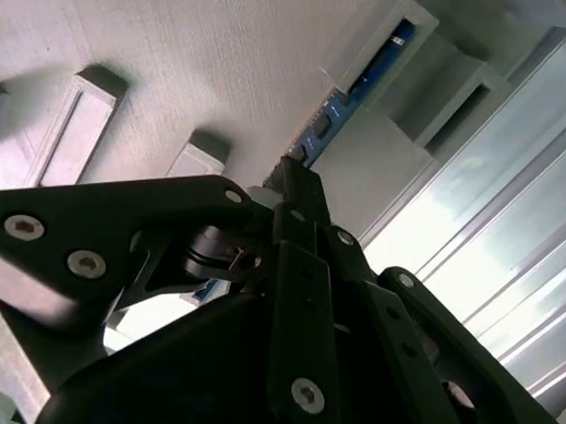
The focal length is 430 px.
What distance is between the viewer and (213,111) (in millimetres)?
173

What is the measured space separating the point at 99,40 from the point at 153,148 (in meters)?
0.04

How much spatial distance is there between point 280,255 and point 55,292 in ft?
0.16

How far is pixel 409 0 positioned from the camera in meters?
0.14

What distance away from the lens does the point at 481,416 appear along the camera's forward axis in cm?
9.6

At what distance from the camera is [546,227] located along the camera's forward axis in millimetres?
212

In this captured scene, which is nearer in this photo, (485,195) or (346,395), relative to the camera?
(346,395)

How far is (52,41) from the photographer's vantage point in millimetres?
157

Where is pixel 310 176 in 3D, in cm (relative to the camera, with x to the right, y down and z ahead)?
(1.0, -1.3, 15.8)

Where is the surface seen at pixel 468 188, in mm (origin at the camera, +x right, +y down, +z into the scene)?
(84, -11, 200)

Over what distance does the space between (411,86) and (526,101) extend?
51 mm

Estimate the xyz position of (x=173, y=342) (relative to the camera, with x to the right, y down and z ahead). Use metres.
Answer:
(-0.018, 0.022, 0.071)

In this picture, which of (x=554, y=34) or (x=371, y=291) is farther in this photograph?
(x=554, y=34)

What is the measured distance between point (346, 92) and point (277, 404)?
0.371ft

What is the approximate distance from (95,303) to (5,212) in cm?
2.4

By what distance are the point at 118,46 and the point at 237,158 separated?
63 mm

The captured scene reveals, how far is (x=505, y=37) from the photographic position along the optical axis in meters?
0.17

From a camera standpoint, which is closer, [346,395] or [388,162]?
[346,395]

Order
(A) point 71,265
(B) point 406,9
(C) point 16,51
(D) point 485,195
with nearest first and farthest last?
(A) point 71,265 → (B) point 406,9 → (C) point 16,51 → (D) point 485,195

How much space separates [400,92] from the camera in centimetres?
17.3

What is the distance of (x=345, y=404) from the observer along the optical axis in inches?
3.04

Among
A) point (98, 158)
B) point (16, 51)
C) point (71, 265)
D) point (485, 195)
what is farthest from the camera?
point (485, 195)

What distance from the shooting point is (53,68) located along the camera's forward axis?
0.530ft
